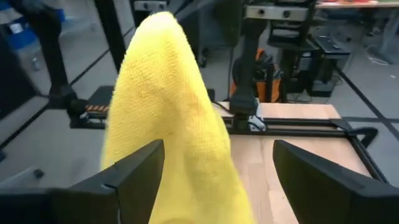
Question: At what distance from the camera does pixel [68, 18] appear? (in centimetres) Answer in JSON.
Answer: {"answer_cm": 405.7}

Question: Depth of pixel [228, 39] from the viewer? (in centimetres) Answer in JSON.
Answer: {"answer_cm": 17.7}

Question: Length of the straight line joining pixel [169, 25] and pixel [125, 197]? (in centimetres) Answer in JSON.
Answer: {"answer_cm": 9.6}

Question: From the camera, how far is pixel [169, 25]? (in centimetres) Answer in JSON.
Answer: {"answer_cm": 11.8}

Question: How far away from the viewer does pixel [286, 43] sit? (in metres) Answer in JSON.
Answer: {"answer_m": 0.205}

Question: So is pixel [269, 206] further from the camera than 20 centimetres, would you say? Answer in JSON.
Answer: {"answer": true}

